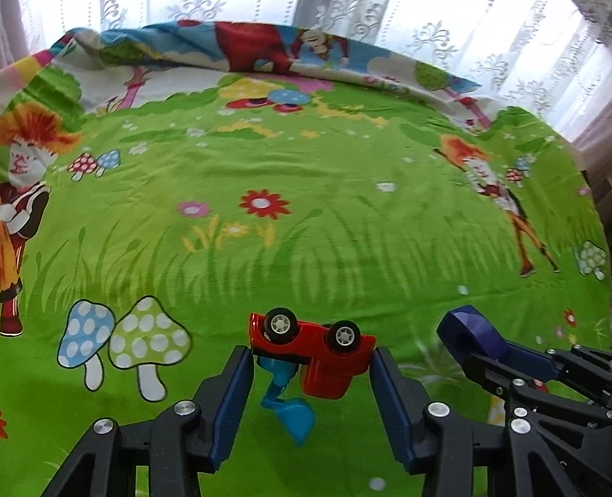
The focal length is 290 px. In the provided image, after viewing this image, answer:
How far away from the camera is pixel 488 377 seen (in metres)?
0.13

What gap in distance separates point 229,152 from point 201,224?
0.09m

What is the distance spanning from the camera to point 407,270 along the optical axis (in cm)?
23.2

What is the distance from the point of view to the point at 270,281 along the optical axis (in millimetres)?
201

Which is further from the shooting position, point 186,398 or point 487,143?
point 487,143

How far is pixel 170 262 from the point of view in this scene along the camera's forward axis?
0.630ft

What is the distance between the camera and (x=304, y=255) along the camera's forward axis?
0.22 metres

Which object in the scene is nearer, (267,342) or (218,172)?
(267,342)

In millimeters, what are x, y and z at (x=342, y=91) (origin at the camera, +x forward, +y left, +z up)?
(401, -55, 244)

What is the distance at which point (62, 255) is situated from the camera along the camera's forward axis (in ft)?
0.57

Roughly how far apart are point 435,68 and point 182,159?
1.732 ft

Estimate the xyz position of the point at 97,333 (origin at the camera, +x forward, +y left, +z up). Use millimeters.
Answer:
(152, 140, -52)

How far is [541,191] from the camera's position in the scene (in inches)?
13.78

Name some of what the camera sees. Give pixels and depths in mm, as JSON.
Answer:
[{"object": "green cartoon bedsheet", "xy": [268, 243], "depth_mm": 219}, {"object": "red toy truck", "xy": [315, 351], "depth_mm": 107}, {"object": "light blue scoop", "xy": [292, 410], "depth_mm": 107}]

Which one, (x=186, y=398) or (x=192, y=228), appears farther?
(x=192, y=228)

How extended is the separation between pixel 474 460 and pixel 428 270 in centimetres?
19.7

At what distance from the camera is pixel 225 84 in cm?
35.1

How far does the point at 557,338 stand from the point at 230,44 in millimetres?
591
